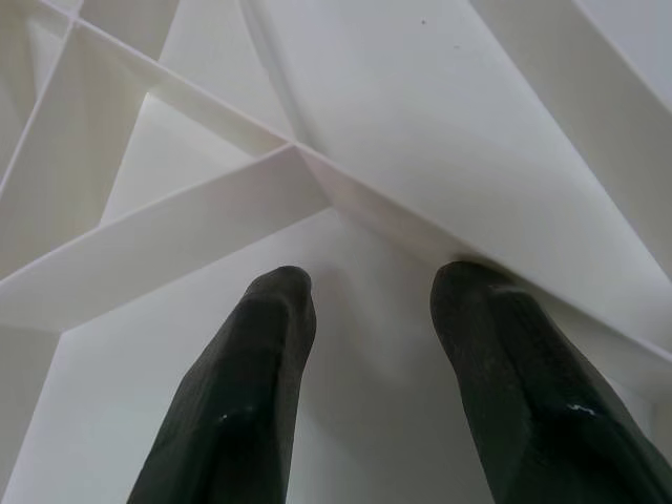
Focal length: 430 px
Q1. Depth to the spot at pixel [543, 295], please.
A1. around 10.3cm

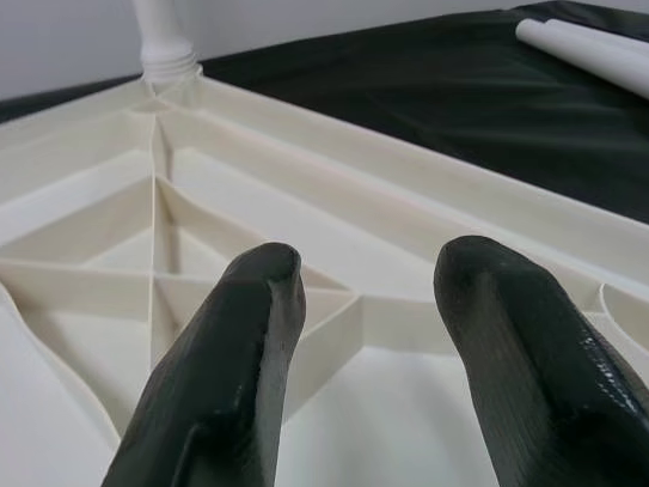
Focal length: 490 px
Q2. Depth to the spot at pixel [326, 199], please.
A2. around 27.6cm

